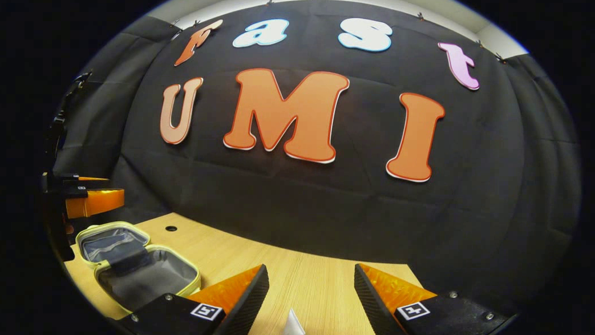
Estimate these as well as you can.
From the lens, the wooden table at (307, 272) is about 18.7 inches away.
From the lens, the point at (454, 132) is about 16.2 inches away.
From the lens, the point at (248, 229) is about 24.0 inches away.
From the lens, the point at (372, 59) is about 17.6 inches away.
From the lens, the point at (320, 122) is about 19.3 inches away.
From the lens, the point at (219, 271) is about 16.0 inches away.
